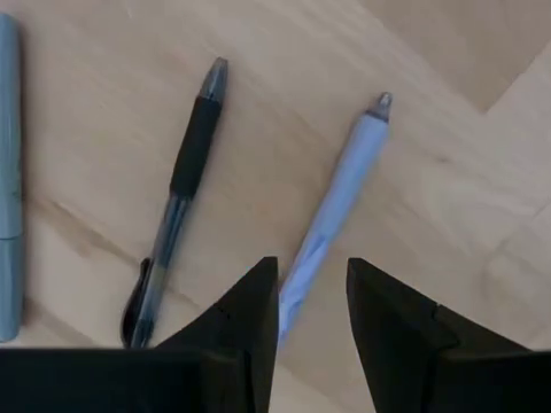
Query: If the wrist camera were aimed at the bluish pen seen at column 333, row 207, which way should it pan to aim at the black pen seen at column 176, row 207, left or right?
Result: left
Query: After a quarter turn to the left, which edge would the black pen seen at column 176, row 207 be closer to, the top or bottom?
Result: bottom
